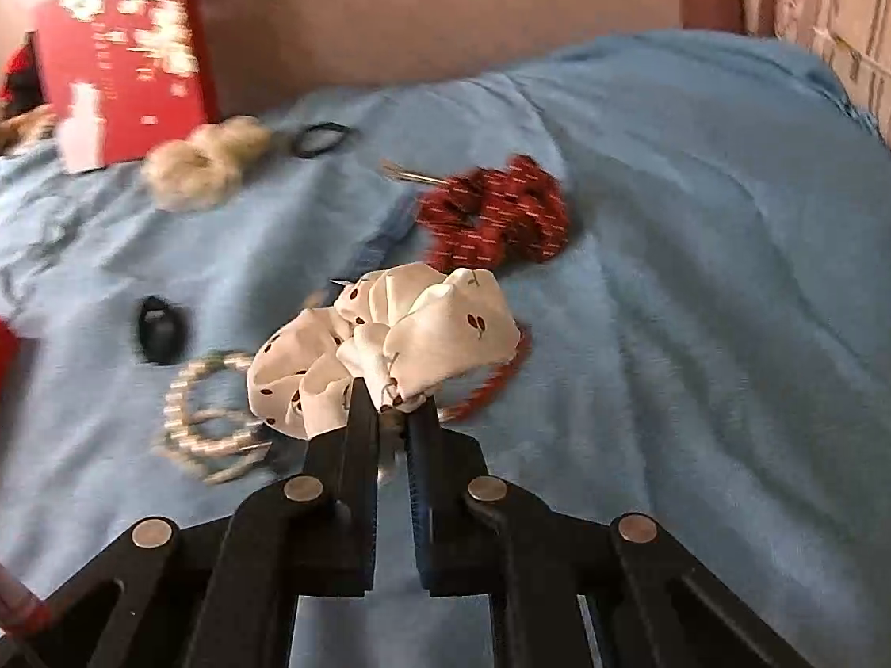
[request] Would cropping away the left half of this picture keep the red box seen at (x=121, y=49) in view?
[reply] no
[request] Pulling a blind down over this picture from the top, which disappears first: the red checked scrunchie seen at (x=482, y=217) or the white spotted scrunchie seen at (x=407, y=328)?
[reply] the red checked scrunchie
